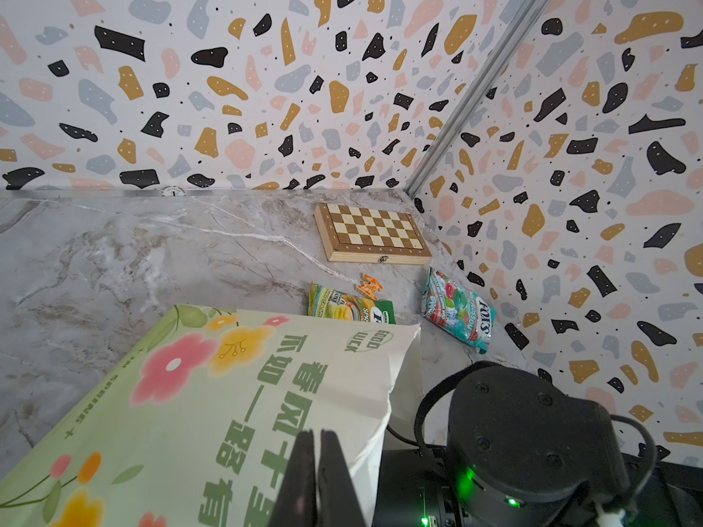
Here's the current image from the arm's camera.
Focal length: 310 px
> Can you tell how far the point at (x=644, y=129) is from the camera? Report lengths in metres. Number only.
0.568
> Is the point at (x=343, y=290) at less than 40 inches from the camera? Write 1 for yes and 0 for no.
1
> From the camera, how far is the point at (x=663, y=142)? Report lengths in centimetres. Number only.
55.4
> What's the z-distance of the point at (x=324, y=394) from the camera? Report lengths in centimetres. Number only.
15.4
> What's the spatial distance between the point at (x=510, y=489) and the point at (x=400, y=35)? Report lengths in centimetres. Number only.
62.8
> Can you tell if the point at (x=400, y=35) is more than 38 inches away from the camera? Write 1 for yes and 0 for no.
0
